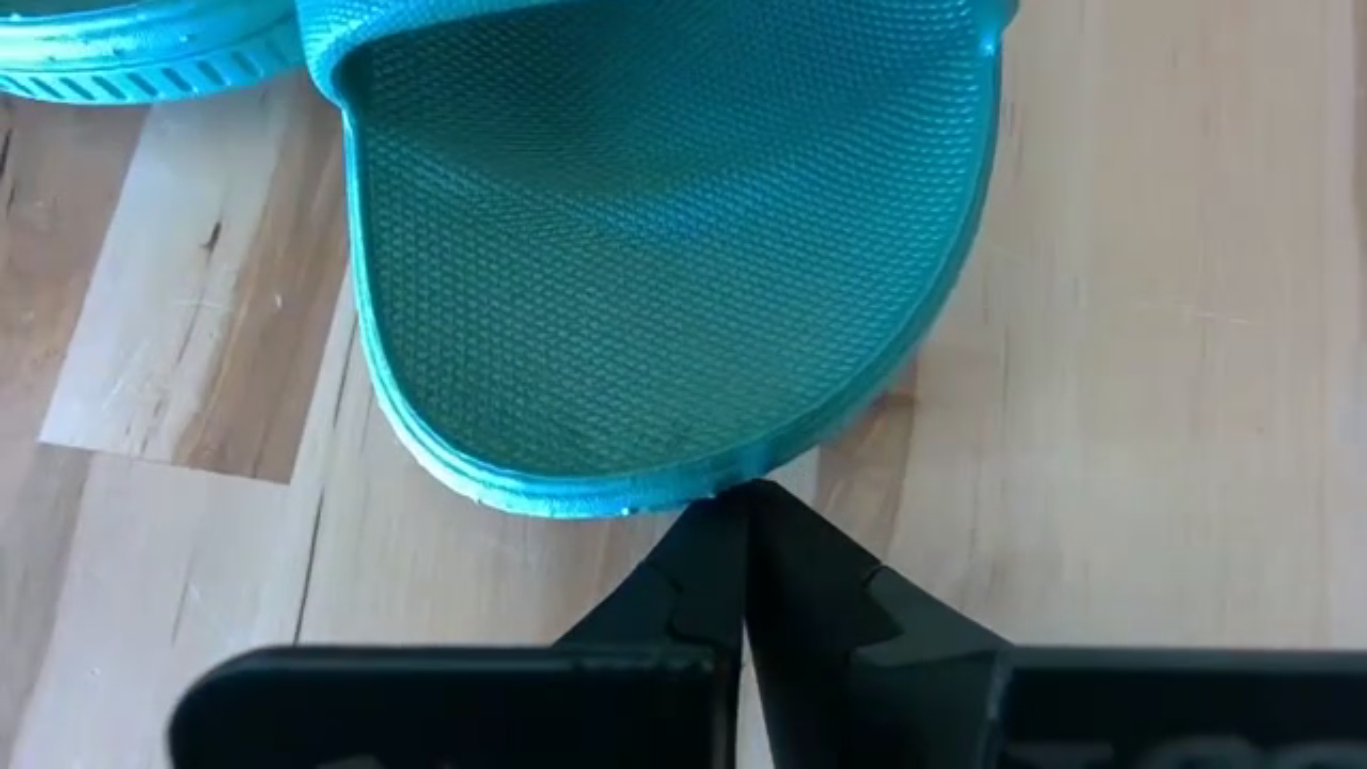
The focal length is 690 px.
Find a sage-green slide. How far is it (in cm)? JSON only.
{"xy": [665, 255], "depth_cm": 11.2}
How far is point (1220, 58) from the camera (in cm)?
13.8
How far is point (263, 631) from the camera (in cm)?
11.3
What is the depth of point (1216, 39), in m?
0.138
